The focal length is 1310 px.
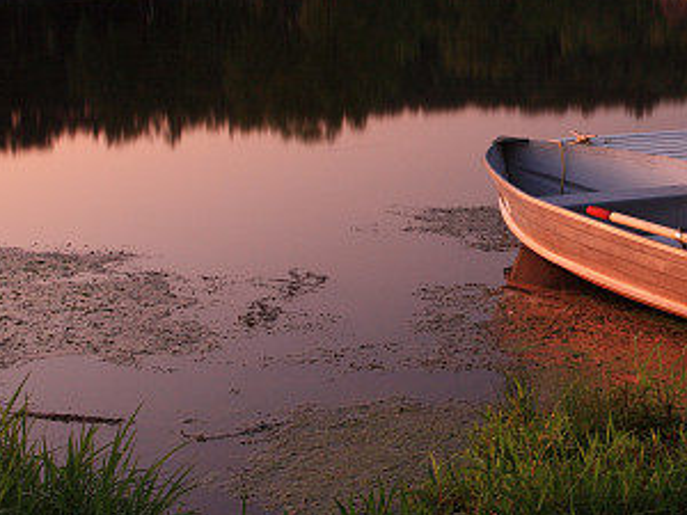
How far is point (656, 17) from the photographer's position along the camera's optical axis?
4495 cm

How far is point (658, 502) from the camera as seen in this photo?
18.4ft

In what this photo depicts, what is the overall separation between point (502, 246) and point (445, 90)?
42.7 feet

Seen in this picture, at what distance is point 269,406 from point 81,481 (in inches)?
117

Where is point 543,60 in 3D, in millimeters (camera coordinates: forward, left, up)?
(30817, -4743, 4667)

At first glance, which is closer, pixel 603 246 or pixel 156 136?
pixel 603 246

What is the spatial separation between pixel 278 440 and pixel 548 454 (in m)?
1.87

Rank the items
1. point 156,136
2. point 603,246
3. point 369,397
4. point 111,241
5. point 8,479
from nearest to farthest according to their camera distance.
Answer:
point 8,479 → point 369,397 → point 603,246 → point 111,241 → point 156,136

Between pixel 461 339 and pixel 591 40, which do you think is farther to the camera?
pixel 591 40

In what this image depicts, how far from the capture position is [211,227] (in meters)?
14.3

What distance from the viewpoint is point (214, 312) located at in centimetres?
1084

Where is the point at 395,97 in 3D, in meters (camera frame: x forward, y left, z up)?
(24.87, -0.99, 3.02)

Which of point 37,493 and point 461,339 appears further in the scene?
point 461,339

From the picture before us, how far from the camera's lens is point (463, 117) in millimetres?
22237

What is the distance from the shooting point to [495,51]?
33034mm

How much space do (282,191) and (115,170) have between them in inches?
109

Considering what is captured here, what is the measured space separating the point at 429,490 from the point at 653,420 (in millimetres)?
1747

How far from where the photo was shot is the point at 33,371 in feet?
30.0

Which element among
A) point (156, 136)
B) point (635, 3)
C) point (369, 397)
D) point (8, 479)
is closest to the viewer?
point (8, 479)

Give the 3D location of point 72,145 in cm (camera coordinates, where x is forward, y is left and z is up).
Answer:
(2006, 393, 164)

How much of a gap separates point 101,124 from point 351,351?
13352 mm

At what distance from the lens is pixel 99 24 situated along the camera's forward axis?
40.7m

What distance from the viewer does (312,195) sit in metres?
16.0
